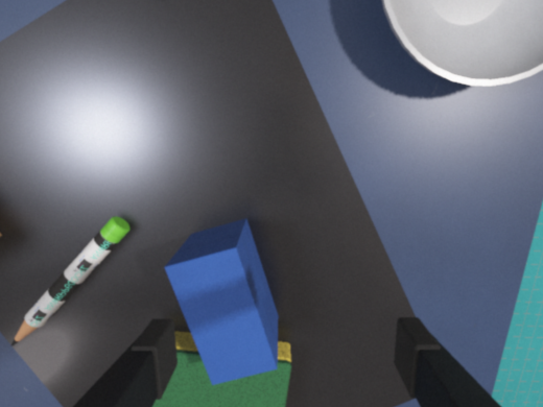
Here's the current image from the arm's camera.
Left or right: which way must the jaws travel to line up with the marker located at x=73, y=276? Answer: Left
Say how far the tool tip is from the sponge located at x=222, y=401. Answer: 19.6 cm
if the hand moves 20 cm straight ahead, does it still fall short of point x=249, y=315 Answer: No
What side-to-side motion aligns the claw with the block located at x=227, y=302? Answer: Left by 3.6 cm
How far is the bowl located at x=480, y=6 laterally from where the fingertips are? Answer: Right by 12.8 cm
tool tip to point x=34, y=350, distance please Answer: 29.0 cm
